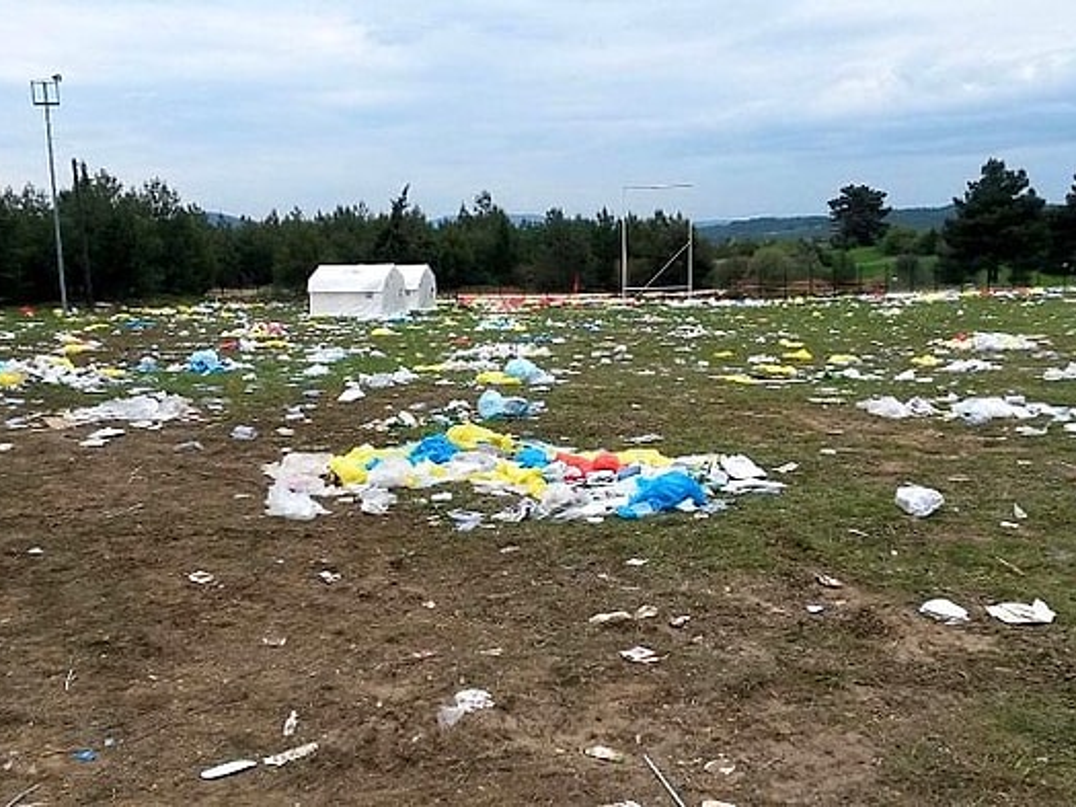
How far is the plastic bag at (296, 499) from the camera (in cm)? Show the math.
Edges: (264, 500), (329, 512)
Physical span ≈ 37.1 cm
Span in pixels = √((329 − 264)² + (512 − 500)²) = 66 px
Focal length ≈ 1100 px
Distance = focal length × physical span / span in pixels = 1100 × 37.1 / 66 = 618.3 cm
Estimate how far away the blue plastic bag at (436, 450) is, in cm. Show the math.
Edges: (411, 450), (458, 449)
Physical span ≈ 31.2 cm
Span in pixels = √((458 − 411)² + (450 − 449)²) = 47 px
Distance = focal length × physical span / span in pixels = 1100 × 31.2 / 47 = 730.2 cm
